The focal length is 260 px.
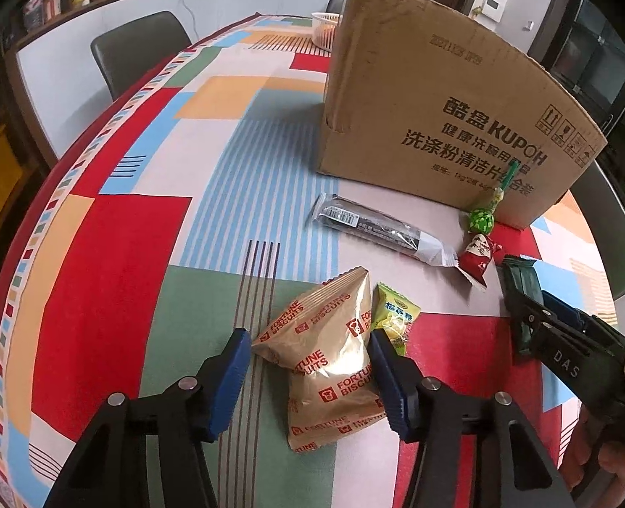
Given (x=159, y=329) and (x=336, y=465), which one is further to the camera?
(x=159, y=329)

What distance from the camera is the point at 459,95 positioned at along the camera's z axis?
4.53 inches

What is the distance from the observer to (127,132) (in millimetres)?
206

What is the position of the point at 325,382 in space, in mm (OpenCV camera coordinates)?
(5, 48, 89)

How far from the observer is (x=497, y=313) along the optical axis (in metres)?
0.161

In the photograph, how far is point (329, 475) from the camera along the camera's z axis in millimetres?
97

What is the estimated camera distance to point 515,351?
14.6 centimetres

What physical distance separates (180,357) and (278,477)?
83mm

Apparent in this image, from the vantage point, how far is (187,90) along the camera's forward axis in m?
0.259

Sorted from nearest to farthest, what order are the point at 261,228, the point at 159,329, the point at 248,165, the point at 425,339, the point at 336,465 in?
the point at 336,465 < the point at 159,329 < the point at 425,339 < the point at 261,228 < the point at 248,165

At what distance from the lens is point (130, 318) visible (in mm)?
122

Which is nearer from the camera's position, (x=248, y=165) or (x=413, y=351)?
(x=413, y=351)

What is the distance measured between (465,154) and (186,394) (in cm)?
20.8

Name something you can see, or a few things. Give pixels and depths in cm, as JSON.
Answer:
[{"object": "gold biscuit bag", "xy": [328, 361], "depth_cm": 9.3}, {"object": "small yellow-green sweet", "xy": [396, 319], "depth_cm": 13.3}, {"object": "dark bar", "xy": [378, 229], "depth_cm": 16.3}]

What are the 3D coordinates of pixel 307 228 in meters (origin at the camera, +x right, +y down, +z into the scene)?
(-0.003, -0.017, 0.171)

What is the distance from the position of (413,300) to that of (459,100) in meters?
0.132

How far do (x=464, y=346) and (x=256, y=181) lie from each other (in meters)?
0.189

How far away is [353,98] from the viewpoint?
13.3 cm
